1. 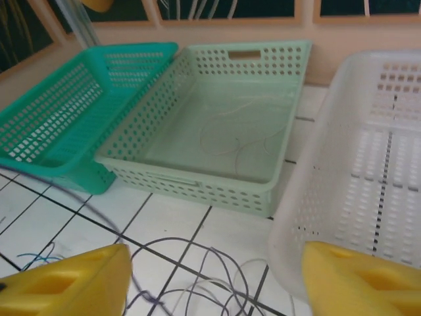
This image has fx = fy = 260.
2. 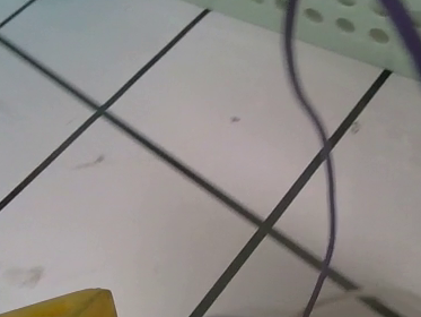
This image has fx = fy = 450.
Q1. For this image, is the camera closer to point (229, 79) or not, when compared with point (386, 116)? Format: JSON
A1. {"value": false}

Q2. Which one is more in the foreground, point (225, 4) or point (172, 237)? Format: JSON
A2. {"value": "point (172, 237)"}

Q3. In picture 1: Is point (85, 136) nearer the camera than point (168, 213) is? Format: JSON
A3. {"value": false}

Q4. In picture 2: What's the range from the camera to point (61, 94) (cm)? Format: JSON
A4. {"value_cm": 22.9}

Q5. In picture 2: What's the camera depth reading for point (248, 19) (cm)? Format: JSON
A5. {"value_cm": 21.9}

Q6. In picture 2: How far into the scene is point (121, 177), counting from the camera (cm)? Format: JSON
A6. {"value_cm": 19.6}

